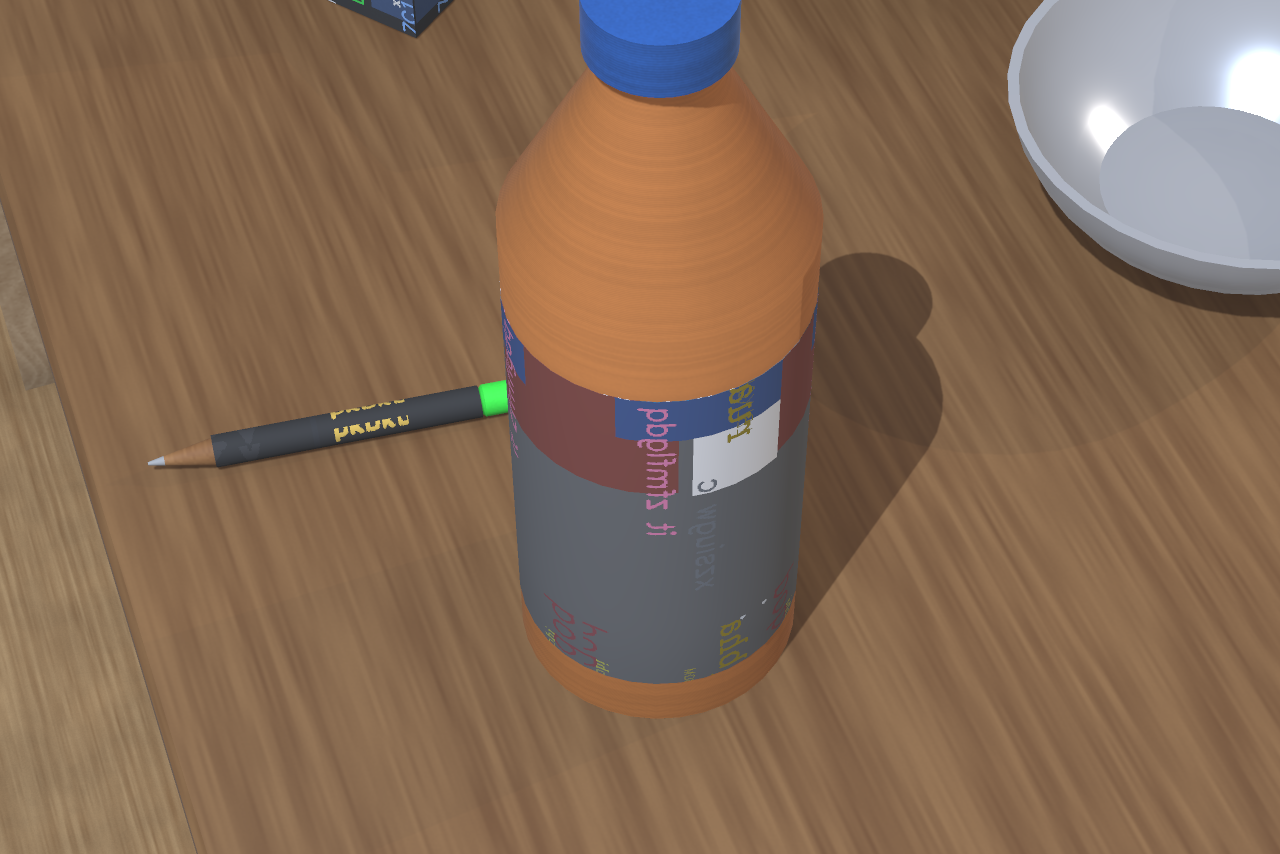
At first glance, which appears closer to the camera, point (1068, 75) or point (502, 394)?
point (502, 394)

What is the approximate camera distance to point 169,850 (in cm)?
135.0

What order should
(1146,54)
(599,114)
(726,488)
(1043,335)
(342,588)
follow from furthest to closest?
(1146,54) → (1043,335) → (342,588) → (726,488) → (599,114)

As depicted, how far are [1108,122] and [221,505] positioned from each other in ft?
0.882

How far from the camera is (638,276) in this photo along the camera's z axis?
0.494m

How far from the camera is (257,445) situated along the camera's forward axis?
0.648 m

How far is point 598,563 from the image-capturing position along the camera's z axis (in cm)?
56.2

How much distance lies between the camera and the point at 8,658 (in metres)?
1.426

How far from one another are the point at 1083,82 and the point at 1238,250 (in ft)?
0.216

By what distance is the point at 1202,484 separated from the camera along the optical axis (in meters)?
0.648

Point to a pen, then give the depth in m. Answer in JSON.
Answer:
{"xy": [343, 427], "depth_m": 0.652}

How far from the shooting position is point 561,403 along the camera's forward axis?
525 mm

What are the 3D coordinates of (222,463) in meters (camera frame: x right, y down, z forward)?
(-0.105, 0.009, 0.649)

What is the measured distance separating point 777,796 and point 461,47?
26.5cm

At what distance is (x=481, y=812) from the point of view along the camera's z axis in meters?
0.590

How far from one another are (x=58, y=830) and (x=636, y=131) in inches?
37.99

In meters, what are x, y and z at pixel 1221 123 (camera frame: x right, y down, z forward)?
(0.164, -0.085, 0.724)

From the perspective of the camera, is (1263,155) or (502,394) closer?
(502,394)
